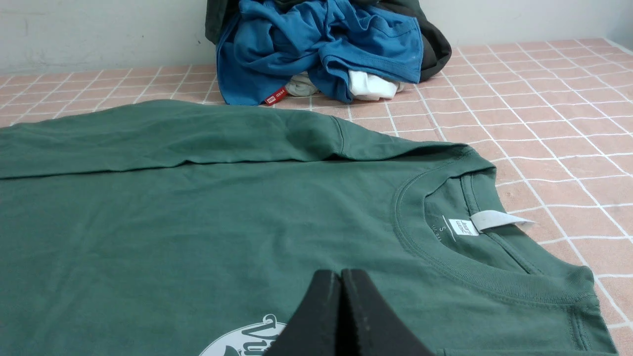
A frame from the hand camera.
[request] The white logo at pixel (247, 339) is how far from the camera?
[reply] 28.3 cm.
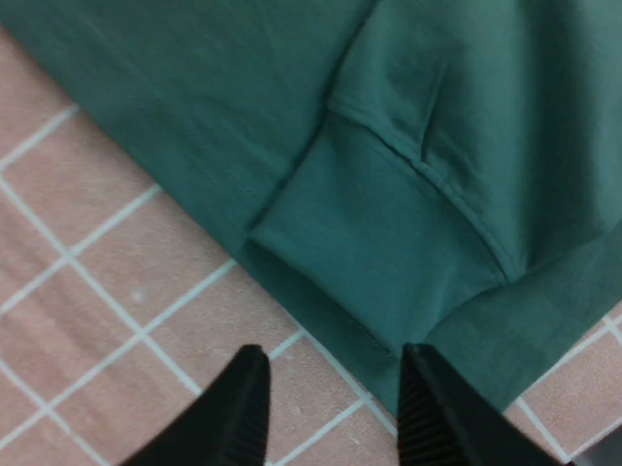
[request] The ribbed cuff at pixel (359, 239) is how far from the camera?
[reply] 21.9 cm.
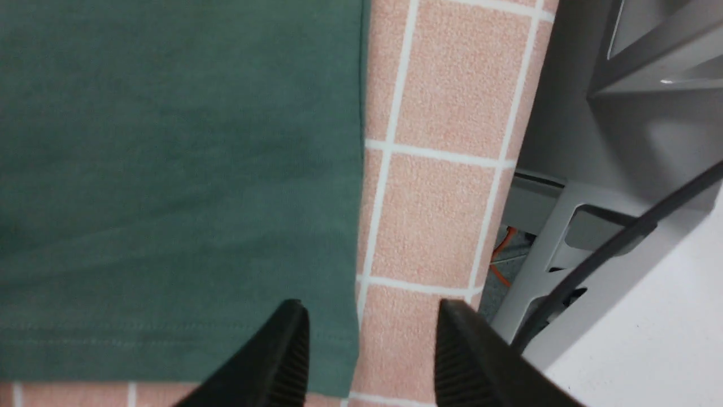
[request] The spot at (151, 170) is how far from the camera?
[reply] 15.8 cm.
